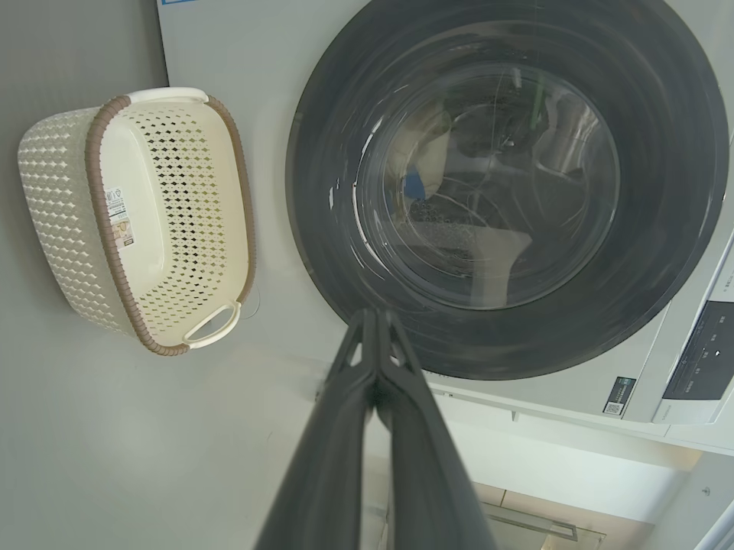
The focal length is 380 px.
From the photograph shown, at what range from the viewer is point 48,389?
0.452m

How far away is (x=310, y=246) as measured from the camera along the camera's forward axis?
1.584 ft

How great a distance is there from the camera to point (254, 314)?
60.1 centimetres

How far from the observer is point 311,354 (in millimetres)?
602

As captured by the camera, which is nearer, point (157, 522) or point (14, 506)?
point (14, 506)

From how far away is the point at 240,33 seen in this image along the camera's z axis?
43.6 cm

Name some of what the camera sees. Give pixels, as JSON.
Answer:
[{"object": "door", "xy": [665, 153]}]

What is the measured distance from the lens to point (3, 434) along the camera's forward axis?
406 millimetres

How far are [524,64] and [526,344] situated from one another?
319 mm

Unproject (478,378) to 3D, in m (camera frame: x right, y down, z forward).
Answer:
(0.151, 0.140, 0.502)

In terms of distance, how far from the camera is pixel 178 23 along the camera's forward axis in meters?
0.449

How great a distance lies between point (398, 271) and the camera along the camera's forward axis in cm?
51.2

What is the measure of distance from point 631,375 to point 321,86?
0.527 meters

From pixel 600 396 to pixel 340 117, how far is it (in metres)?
0.498

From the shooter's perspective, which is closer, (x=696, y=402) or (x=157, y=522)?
(x=696, y=402)

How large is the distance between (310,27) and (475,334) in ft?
1.384

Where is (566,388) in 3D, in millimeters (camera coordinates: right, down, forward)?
(266, 152, 491)

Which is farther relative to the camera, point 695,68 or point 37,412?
point 37,412
